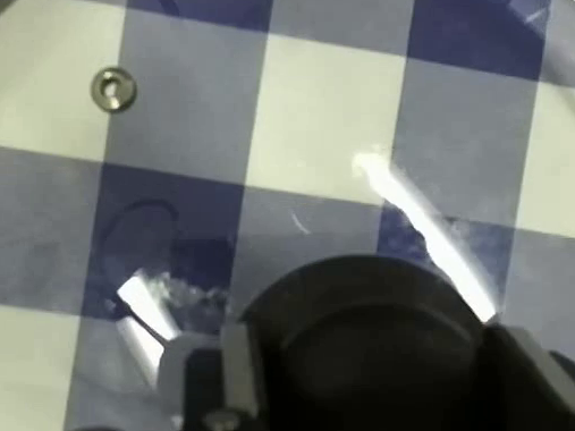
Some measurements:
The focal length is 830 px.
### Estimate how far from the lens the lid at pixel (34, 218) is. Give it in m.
0.233 meters

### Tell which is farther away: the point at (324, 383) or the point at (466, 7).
the point at (466, 7)

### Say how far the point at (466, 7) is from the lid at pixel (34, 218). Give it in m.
0.136 meters

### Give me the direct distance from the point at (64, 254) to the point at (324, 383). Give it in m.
0.111 meters

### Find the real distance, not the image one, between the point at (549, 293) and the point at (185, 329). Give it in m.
0.109 meters

